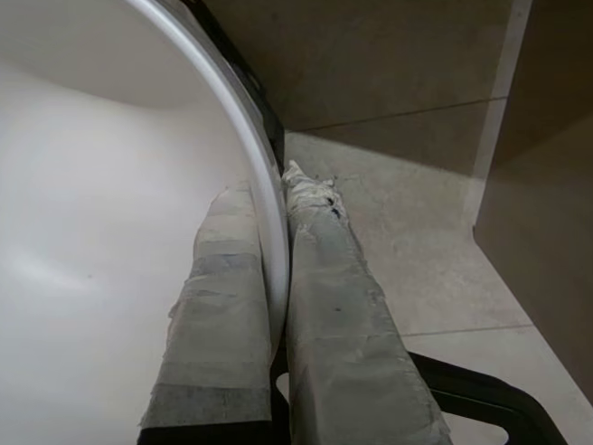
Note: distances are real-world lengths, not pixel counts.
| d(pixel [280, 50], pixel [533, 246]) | 43.3cm |
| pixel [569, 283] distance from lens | 49.3cm |
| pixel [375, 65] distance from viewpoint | 81.7cm |
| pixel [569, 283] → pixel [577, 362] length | 6.7cm |
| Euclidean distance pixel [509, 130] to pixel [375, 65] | 19.8cm |
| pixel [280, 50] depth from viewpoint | 82.3cm |
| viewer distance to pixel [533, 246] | 58.7cm |
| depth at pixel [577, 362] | 45.5cm |
